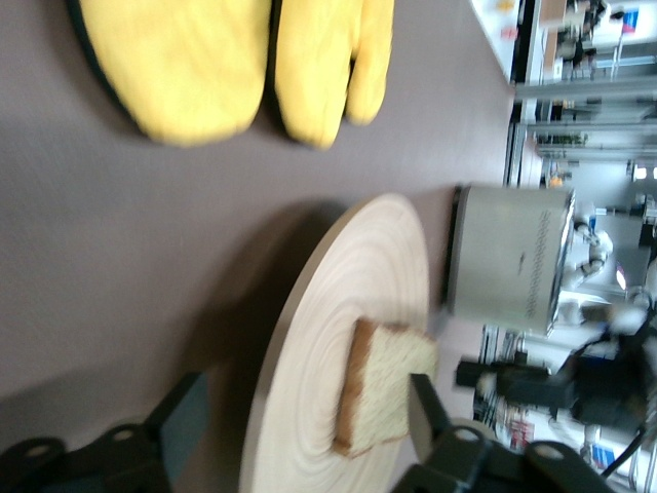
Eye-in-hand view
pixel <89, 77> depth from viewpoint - 14.2 centimeters
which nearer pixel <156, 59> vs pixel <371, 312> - Pixel <156, 59>
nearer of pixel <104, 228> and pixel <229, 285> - Pixel <104, 228>
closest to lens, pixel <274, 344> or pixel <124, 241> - Pixel <124, 241>
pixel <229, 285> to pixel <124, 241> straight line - 6.9 centimeters
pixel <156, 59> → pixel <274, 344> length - 13.9 centimeters
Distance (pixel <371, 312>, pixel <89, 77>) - 29.0 centimeters
